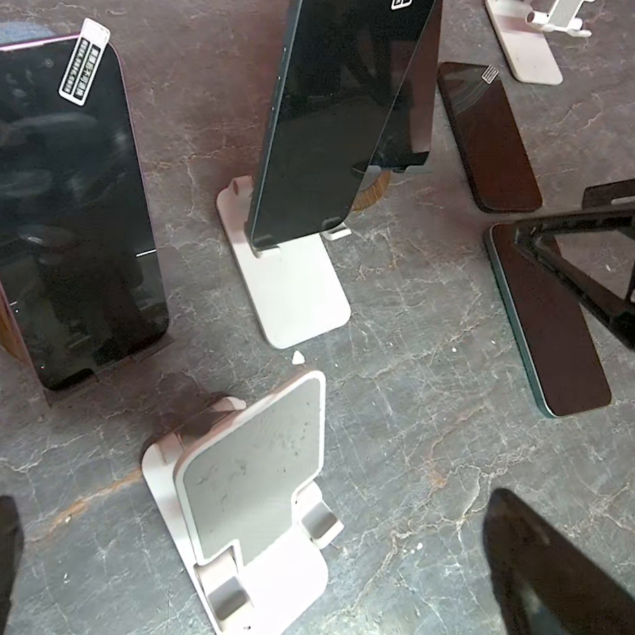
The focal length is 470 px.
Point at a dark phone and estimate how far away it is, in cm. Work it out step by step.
Position in the image: (43, 156)
Opposite edges: (10, 47), (124, 357)
Apparent size = sqrt((124 - 10)^2 + (357 - 47)^2) = 330 px
Real size: about 14.2 cm
Depth = focal length * real size / apparent size = 470 * 14.2 / 330 = 20.2 cm
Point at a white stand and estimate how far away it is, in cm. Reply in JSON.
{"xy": [301, 305], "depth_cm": 31.3}
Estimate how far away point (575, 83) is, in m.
0.520
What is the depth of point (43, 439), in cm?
24.8
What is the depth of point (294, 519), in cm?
21.9
